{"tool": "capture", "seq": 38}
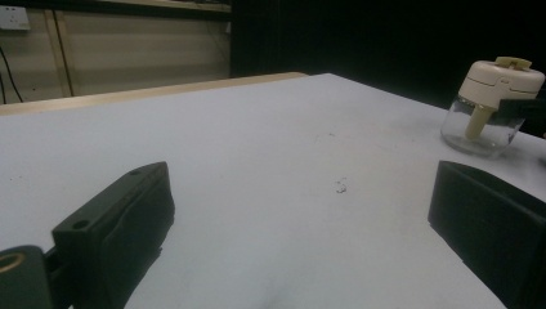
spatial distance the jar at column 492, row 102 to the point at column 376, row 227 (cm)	26.0
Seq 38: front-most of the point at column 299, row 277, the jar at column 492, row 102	point at column 299, row 277
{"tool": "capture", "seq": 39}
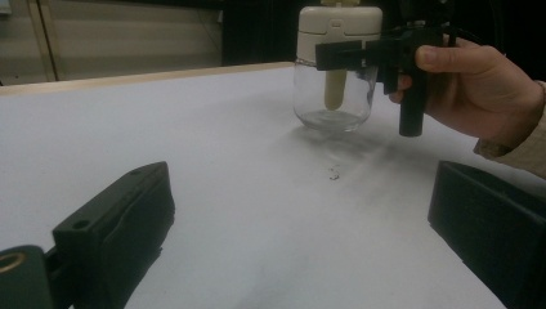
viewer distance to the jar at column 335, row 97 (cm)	27.3
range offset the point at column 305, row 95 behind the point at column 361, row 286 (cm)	11.8
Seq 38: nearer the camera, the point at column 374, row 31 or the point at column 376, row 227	point at column 376, row 227
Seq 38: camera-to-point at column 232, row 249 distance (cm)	19.0
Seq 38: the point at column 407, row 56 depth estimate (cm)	75.1
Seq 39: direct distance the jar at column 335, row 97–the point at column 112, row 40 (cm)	151.4
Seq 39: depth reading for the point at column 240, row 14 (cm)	137.9
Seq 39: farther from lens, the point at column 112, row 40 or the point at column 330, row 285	point at column 112, row 40
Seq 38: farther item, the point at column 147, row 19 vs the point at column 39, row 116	point at column 147, row 19
